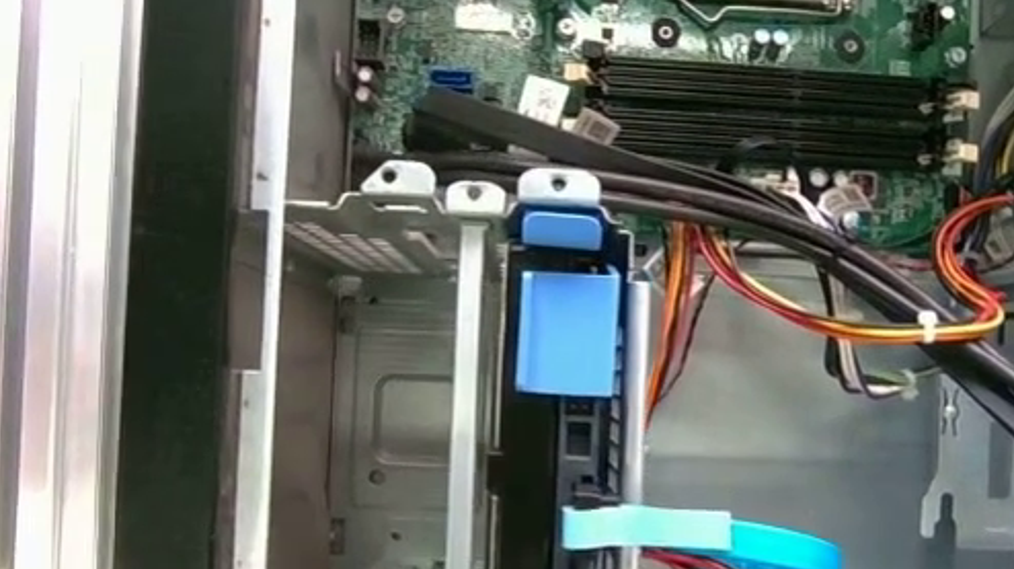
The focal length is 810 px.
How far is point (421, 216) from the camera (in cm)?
19.7
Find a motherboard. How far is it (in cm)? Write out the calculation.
Location: (682, 3)
Edge pixels: (357, 27), (968, 47)
Size in the image = √((968 − 357)² + (47 − 27)²) = 611 px
Real size ≈ 24.4 cm
Distance from the camera = focal length × real size ÷ size in the image = 810 × 24.4 ÷ 611 = 32.3 cm
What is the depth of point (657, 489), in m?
0.332
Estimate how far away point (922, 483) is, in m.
0.340
